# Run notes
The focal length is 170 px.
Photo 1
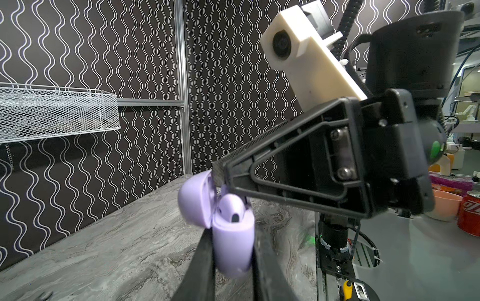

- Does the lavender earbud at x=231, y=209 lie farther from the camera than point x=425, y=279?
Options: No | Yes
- No
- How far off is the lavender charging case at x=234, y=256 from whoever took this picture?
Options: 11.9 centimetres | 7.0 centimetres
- 7.0 centimetres
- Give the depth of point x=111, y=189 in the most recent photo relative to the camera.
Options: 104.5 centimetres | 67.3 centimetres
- 67.3 centimetres
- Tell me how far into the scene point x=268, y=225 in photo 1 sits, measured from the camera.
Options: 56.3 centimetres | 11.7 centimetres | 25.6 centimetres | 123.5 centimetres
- 56.3 centimetres
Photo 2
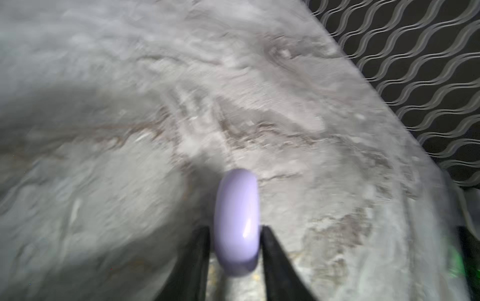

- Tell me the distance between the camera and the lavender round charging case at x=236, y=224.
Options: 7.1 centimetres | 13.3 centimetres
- 7.1 centimetres
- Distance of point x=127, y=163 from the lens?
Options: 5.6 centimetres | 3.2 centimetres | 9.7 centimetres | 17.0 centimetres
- 9.7 centimetres
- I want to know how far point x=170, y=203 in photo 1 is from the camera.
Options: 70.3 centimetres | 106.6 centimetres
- 70.3 centimetres
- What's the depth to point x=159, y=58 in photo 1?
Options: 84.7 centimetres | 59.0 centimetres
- 84.7 centimetres
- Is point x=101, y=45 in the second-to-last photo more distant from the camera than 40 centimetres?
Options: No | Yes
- Yes
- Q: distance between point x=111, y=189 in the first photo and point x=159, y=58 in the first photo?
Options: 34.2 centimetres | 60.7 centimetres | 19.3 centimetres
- 60.7 centimetres
